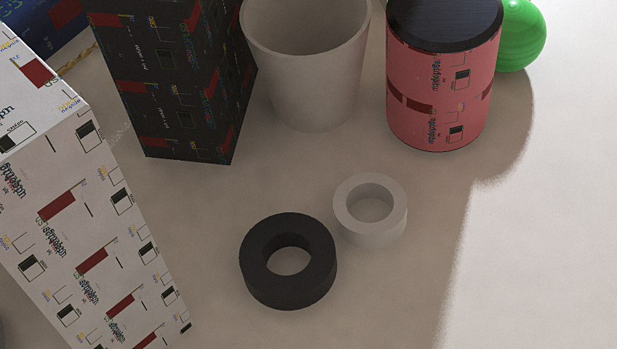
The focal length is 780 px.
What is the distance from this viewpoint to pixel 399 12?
19.35 inches

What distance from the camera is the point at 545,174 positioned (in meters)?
0.54

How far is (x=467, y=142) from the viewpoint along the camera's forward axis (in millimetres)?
556

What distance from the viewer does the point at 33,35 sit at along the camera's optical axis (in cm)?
62.5

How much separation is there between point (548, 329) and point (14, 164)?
0.33 metres

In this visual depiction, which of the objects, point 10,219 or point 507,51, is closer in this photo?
point 10,219

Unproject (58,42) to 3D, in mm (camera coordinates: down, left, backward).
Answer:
(-110, 208, -650)

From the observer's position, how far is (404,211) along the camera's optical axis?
1.685 ft

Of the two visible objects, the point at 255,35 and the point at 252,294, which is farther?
the point at 255,35

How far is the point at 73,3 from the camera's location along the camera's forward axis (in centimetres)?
64.3

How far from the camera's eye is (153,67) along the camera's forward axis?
49.3 centimetres

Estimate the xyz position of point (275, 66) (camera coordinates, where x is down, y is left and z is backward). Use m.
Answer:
(-0.071, 0.022, -0.513)

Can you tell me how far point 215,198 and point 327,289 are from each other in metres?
0.11

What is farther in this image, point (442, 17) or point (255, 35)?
point (255, 35)

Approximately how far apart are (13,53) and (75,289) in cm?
12.1

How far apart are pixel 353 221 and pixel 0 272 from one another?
244 millimetres

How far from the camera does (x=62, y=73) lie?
63.4 cm

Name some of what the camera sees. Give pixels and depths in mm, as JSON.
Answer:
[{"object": "can", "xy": [440, 70], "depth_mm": 488}]
